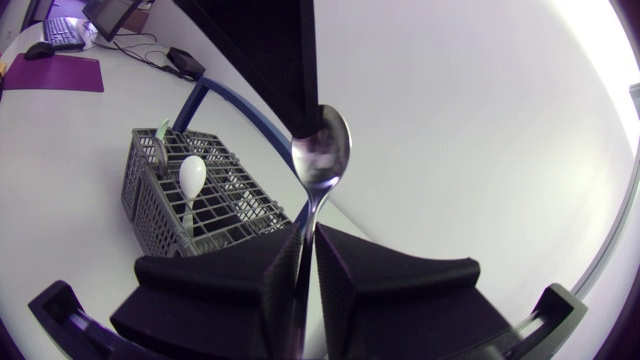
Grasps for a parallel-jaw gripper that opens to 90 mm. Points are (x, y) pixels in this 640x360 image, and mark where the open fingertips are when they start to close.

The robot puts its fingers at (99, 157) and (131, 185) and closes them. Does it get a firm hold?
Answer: No

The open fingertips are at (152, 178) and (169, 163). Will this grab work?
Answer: Yes

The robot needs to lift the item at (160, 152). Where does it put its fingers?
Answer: [[138, 155], [173, 178]]

